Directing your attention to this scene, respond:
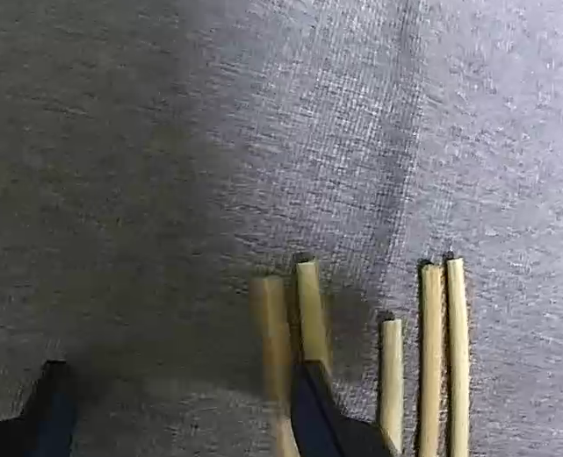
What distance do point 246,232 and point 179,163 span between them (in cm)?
2.5

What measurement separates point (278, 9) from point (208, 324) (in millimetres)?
93

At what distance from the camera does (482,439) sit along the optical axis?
0.492 ft

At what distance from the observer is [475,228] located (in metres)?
0.156

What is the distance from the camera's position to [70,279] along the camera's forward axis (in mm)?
129

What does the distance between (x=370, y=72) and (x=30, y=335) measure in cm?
12.1

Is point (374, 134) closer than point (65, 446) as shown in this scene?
No

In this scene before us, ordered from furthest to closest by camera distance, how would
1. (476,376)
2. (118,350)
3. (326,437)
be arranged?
1. (476,376)
2. (118,350)
3. (326,437)

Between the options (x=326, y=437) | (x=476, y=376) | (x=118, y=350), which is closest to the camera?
(x=326, y=437)

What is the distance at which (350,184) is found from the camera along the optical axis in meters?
0.148

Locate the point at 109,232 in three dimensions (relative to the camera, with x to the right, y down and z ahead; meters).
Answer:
(-0.044, 0.001, 0.133)

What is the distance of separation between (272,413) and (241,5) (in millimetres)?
115

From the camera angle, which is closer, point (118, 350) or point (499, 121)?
point (118, 350)

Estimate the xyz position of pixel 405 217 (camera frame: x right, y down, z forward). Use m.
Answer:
(0.035, -0.003, 0.151)

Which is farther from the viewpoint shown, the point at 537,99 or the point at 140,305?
the point at 537,99

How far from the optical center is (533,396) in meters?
0.155

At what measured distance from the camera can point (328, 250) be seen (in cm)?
14.5

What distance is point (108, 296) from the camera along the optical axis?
131 millimetres

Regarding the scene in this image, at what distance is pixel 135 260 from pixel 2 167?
0.145ft

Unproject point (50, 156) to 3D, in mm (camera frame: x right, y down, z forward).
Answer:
(-60, -19, 131)

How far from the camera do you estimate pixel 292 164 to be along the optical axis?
0.145m

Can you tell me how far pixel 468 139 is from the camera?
0.522 feet
